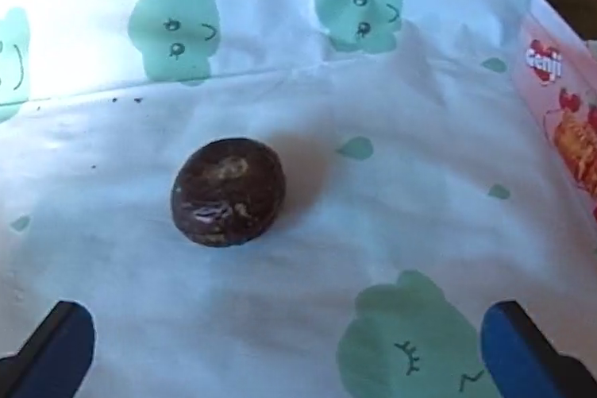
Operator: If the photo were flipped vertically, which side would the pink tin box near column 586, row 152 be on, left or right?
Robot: right
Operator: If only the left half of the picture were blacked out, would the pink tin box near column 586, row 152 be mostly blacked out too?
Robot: no
